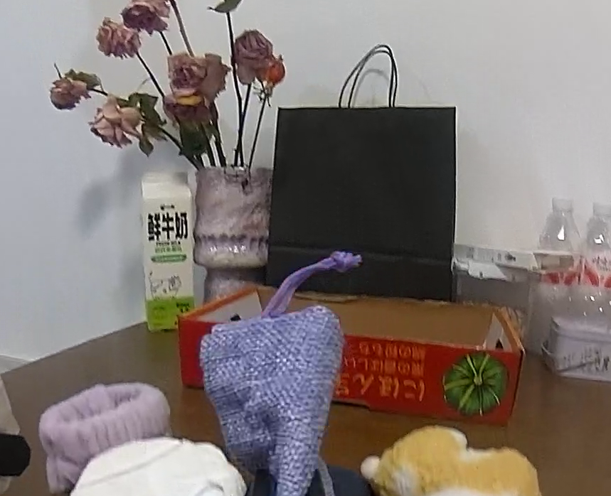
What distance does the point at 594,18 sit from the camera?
2.221 feet

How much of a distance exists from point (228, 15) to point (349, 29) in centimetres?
21.6

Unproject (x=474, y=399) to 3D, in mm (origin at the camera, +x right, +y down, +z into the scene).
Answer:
(151, 130, 440)

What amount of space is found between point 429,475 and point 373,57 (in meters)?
0.687

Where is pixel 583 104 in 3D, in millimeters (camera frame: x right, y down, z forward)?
(409, -233, 696)

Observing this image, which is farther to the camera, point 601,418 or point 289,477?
point 601,418

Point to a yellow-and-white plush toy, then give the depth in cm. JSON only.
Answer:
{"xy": [462, 471], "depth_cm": 24.5}

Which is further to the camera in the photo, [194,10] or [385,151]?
[194,10]

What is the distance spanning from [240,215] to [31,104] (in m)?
0.640

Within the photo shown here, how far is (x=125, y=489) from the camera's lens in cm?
27.0

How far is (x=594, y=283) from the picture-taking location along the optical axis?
0.658 metres

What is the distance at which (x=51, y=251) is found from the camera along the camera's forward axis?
102.7cm

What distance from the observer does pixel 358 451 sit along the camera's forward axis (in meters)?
0.383

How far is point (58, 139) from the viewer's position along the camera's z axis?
3.299 ft

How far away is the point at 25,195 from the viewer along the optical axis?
104.4cm

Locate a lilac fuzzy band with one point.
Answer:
[103, 421]

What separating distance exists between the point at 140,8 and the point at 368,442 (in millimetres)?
582

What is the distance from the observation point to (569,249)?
69.4 cm

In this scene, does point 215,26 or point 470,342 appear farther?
point 215,26

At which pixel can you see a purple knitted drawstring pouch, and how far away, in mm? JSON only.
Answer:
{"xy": [274, 386], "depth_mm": 135}
